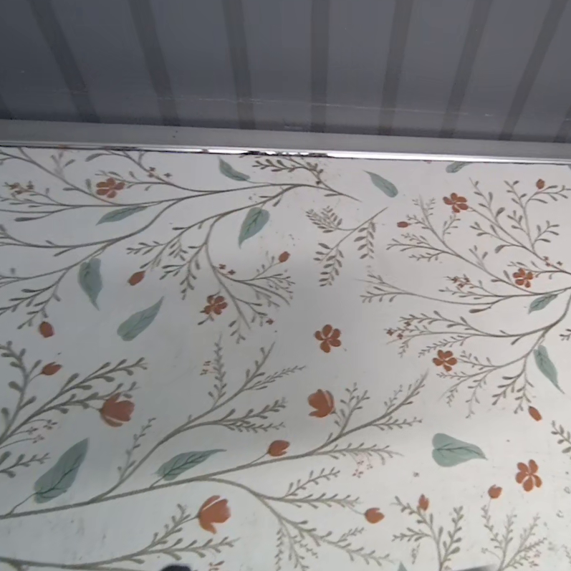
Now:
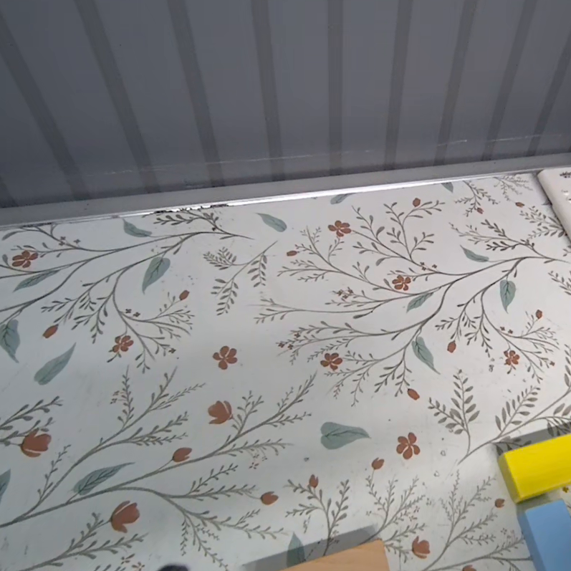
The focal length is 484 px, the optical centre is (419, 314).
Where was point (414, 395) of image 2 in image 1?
[536, 414]
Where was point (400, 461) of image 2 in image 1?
[520, 492]
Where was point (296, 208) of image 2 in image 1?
[408, 172]
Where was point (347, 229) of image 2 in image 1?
[464, 205]
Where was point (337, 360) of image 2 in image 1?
[450, 360]
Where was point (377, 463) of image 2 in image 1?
[495, 491]
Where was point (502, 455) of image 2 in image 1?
out of view
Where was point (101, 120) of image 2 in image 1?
[208, 36]
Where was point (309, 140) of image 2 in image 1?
[429, 94]
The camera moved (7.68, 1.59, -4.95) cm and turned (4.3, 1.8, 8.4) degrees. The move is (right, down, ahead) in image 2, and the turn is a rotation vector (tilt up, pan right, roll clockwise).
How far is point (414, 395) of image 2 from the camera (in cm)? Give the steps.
In image 1: (536, 414)
Lens distortion: small, but non-square pixels can throw off triangulation
Depth ≈ 35.0 cm
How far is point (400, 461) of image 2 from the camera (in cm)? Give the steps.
In image 1: (520, 492)
Lens distortion: small, but non-square pixels can throw off triangulation
Depth ≈ 32.3 cm
